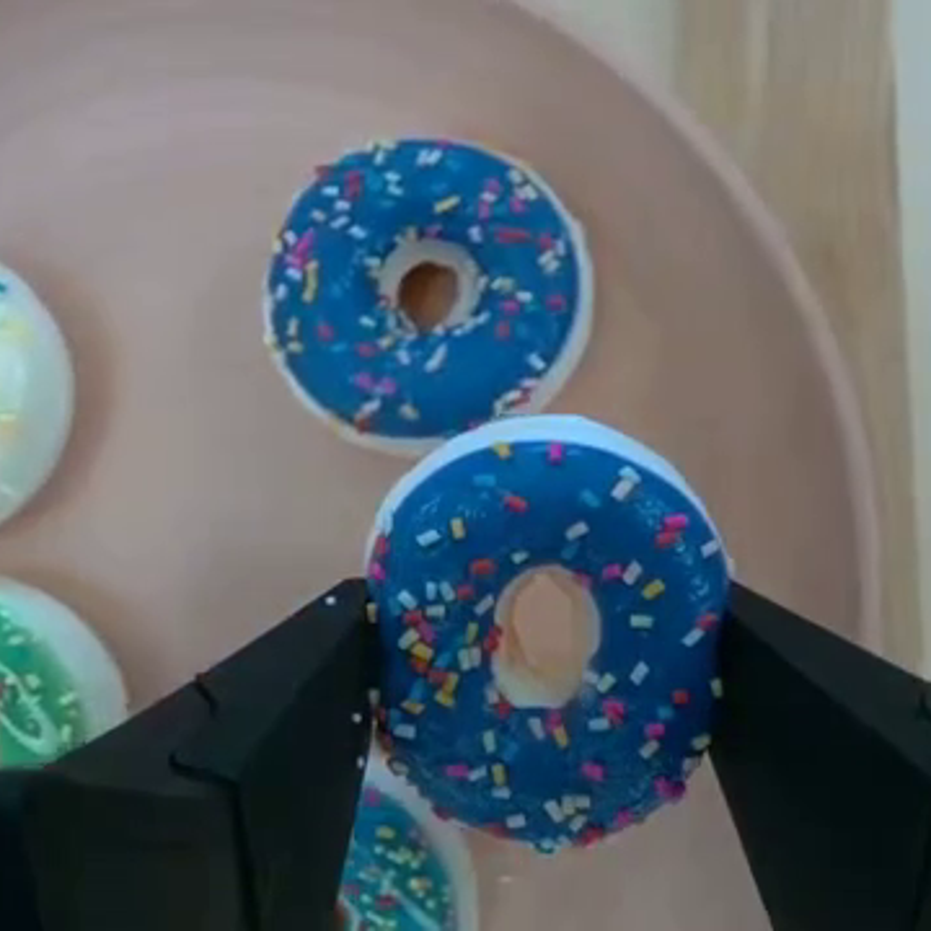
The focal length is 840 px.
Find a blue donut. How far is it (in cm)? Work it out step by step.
Pixel: (420, 203)
Endpoints: (272, 346), (579, 230)
Apparent size = √((579 − 272)² + (346 − 230)²) = 328 px
Physical size ≈ 4.8 cm
Distance from the camera = focal length × physical size ÷ apparent size = 840 × 4.8 ÷ 328 = 12.3 cm
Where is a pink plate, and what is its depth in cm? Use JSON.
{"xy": [99, 133], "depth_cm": 13.4}
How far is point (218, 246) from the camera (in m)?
0.137
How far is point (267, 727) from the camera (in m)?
0.066
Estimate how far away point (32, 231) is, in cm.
13.6
